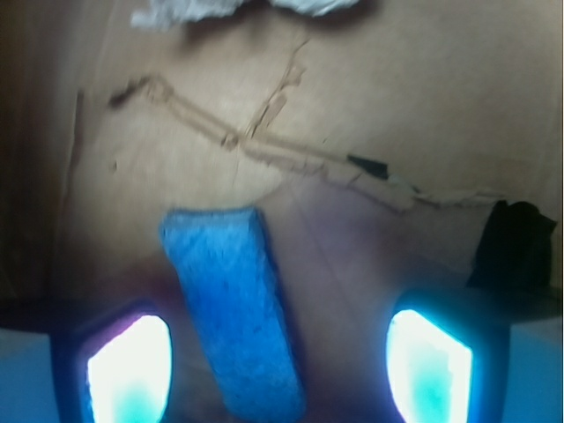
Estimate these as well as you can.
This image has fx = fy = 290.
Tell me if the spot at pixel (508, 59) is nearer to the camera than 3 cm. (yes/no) no
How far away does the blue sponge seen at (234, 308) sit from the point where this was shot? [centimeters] 8.7
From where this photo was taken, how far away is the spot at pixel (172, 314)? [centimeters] 10.5
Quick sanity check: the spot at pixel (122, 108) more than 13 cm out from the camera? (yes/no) no
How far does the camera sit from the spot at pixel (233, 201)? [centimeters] 9.8
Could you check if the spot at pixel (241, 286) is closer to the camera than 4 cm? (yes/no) no
